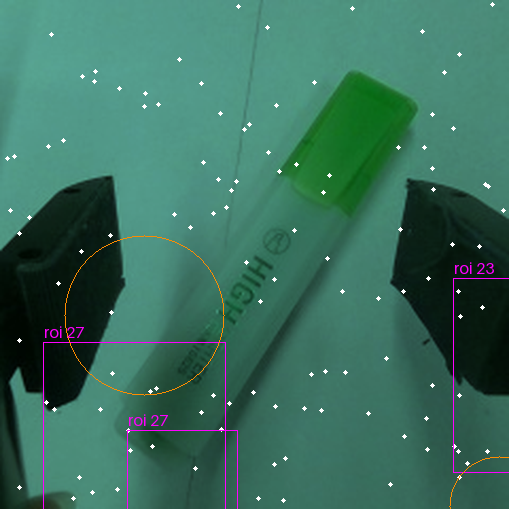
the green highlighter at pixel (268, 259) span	12 cm
